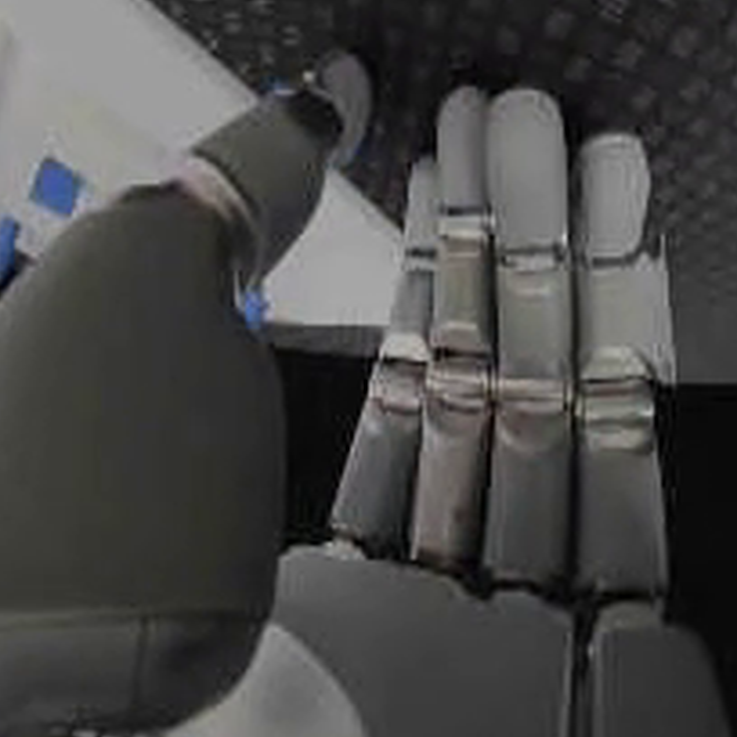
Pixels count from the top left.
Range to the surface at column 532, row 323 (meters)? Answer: 0.09 meters
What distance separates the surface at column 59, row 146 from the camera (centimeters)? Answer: 17 centimeters
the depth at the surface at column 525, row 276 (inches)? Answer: 4 inches
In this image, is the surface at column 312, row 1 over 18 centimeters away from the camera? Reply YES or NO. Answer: NO
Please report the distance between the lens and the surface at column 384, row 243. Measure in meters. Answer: 0.20 meters
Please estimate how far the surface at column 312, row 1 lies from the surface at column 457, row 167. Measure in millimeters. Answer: 47 millimeters
